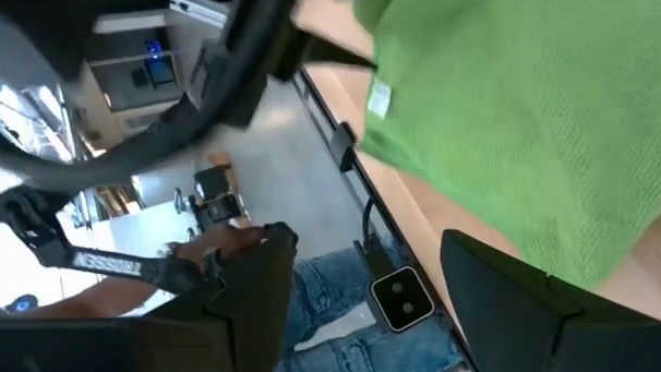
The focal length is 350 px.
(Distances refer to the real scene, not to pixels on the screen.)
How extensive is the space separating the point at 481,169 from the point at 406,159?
0.223ft

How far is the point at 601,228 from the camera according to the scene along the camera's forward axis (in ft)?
0.531

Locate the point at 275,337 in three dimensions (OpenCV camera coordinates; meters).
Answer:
(-0.013, 0.036, 0.085)

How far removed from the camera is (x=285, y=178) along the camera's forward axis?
3.536 meters

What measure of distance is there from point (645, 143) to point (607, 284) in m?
0.072

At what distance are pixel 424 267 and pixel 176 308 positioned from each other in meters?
0.271

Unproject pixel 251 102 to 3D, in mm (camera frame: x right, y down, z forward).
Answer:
(-39, -42, 176)

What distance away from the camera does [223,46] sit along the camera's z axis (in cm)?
18.5

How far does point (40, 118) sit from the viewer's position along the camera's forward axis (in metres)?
4.735

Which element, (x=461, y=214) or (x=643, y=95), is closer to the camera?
(x=643, y=95)

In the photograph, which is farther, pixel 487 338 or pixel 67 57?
pixel 67 57

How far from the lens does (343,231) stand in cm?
262.6

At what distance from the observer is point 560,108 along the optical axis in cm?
16.2

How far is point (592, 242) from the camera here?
16.8 centimetres

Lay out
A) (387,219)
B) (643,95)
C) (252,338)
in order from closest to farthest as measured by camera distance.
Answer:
1. (252,338)
2. (643,95)
3. (387,219)

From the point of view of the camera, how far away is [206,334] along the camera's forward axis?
5.0 centimetres

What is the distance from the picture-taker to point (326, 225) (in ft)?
9.482

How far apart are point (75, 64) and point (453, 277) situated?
0.430 ft

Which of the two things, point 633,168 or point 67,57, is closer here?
point 67,57

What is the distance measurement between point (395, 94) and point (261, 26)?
0.122 m

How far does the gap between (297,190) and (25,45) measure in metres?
3.213

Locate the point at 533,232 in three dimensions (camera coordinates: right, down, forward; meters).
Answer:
(0.114, 0.026, 0.196)

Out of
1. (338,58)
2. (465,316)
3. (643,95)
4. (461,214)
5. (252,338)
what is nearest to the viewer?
(252,338)
